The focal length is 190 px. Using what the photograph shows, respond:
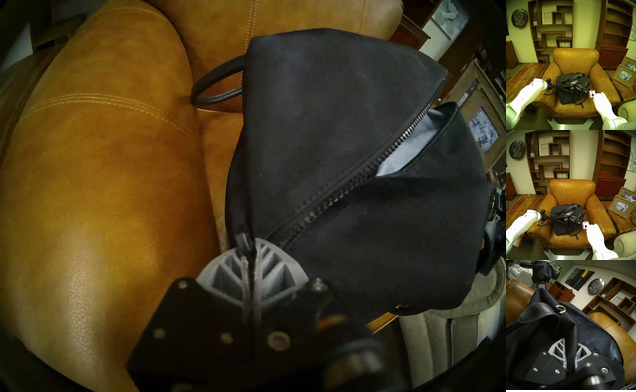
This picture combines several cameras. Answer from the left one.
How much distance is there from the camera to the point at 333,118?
13.1 cm

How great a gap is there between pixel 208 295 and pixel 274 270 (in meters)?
0.032

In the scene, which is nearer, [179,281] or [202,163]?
[179,281]

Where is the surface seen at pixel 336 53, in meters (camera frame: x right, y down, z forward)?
(0.068, -0.113, 0.136)

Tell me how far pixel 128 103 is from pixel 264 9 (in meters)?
0.341

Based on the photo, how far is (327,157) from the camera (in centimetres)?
12.6

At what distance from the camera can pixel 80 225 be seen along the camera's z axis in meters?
0.115

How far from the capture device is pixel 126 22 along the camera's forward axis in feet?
0.783

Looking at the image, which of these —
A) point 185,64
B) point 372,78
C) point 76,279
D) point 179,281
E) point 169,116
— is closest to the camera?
point 179,281

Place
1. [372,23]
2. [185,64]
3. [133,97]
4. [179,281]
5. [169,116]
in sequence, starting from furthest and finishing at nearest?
[372,23] → [185,64] → [169,116] → [133,97] → [179,281]

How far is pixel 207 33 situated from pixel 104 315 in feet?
1.506

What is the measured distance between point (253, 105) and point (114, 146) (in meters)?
0.123

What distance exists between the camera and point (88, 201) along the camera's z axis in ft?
0.410

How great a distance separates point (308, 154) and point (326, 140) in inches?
0.62

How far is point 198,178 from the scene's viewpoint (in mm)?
223

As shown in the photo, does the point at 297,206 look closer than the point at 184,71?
Yes

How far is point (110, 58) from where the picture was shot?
0.192 metres

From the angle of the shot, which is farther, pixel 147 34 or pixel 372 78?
pixel 147 34

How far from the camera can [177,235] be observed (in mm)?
159

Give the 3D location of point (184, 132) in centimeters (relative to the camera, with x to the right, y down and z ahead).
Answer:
(-8.2, -7.6, 22.8)

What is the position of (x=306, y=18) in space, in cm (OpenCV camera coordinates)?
(11.7, -37.7, 35.0)

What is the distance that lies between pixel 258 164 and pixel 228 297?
3.48 inches

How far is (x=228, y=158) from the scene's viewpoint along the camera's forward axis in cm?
34.5
